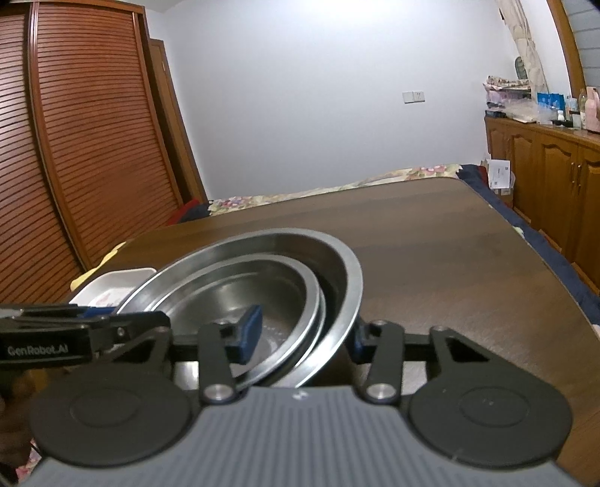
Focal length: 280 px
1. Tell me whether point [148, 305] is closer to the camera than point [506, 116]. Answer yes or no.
Yes.
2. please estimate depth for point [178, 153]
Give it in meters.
1.38
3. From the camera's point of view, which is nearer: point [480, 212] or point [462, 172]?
point [480, 212]
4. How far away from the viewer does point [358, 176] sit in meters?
2.18
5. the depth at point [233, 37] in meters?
1.78
